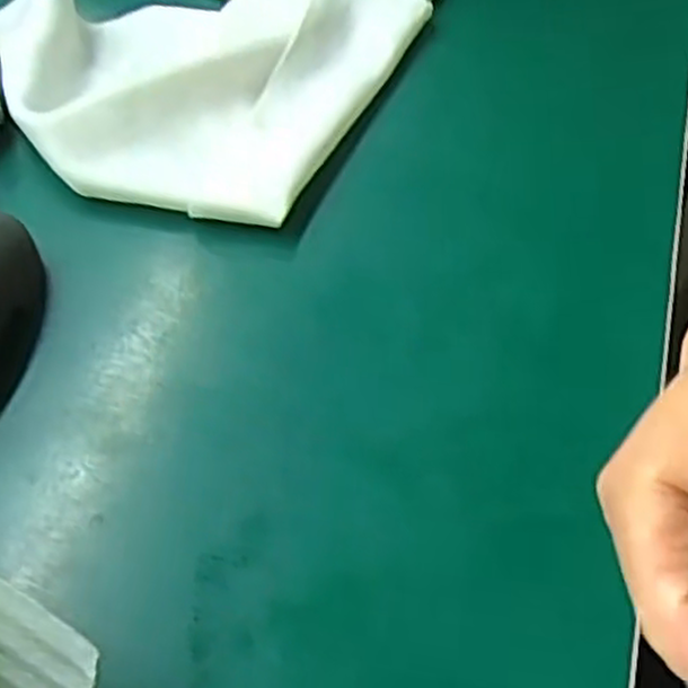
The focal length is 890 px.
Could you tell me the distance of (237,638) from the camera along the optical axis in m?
0.19

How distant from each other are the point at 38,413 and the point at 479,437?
0.361ft

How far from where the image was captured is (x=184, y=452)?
0.22 meters

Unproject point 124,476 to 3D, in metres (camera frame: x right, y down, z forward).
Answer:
(-0.052, 0.031, 0.214)

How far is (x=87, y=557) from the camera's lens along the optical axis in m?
0.20

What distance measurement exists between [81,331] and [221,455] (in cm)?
5.5

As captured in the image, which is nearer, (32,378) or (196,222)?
(32,378)

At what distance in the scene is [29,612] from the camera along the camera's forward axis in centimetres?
16.7

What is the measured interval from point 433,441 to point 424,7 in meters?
0.17

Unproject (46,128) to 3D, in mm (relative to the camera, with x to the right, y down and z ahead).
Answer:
(-86, -63, 259)

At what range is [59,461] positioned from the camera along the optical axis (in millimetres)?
216

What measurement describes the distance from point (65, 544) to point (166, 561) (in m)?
0.02

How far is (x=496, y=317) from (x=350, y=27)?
0.12 m

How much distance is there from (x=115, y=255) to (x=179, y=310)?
0.100 feet

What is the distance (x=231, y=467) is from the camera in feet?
0.71

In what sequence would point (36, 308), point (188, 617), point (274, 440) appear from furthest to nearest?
point (36, 308) → point (274, 440) → point (188, 617)

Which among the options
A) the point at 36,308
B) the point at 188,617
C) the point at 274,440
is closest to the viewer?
the point at 188,617

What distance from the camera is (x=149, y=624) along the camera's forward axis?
0.19 m

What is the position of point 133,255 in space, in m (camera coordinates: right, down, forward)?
(-0.060, -0.025, 0.255)

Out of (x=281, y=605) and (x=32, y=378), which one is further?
(x=32, y=378)

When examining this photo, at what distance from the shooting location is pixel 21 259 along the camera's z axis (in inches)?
9.49

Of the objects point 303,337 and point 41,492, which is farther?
point 303,337

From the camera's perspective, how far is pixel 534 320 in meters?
0.24
